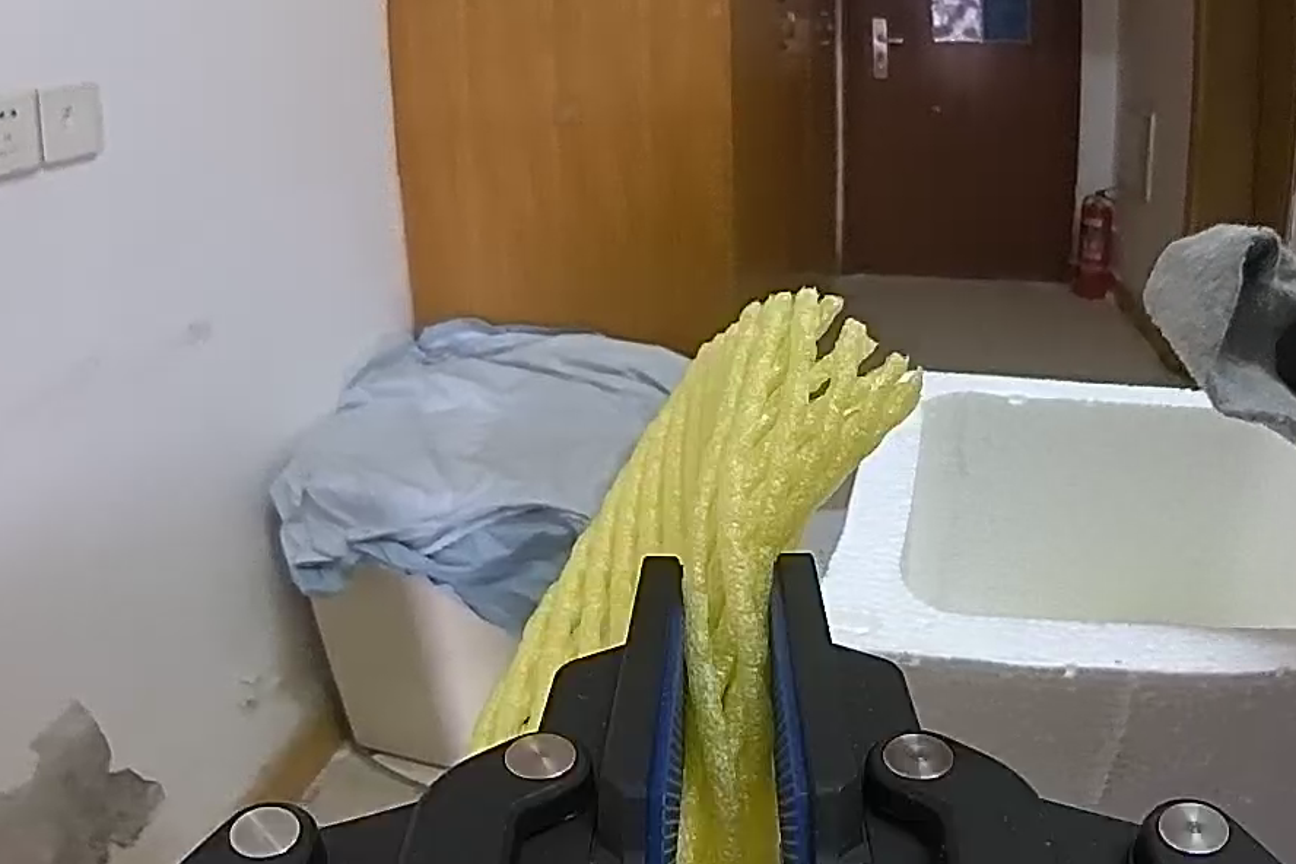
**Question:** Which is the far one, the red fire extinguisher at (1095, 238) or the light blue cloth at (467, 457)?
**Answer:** red fire extinguisher

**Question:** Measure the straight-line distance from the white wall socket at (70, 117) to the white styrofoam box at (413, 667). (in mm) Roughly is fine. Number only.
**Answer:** 852

